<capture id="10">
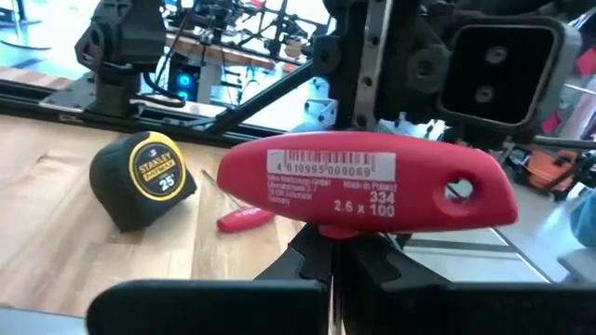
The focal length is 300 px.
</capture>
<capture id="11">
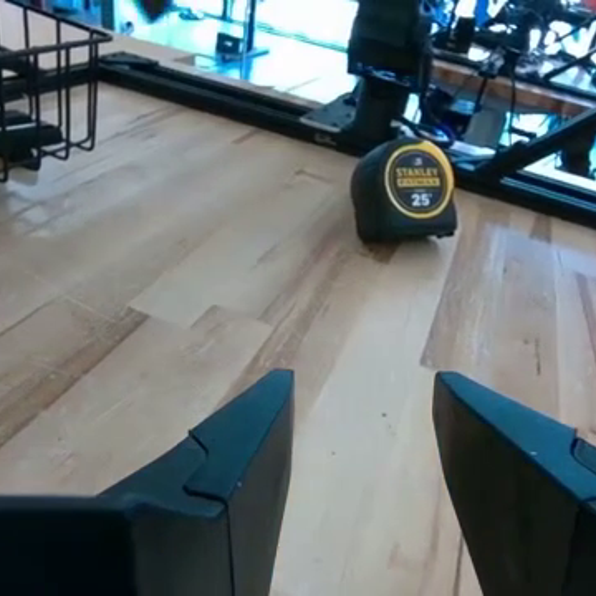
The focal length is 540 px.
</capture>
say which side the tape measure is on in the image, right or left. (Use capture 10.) left
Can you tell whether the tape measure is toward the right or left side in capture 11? right
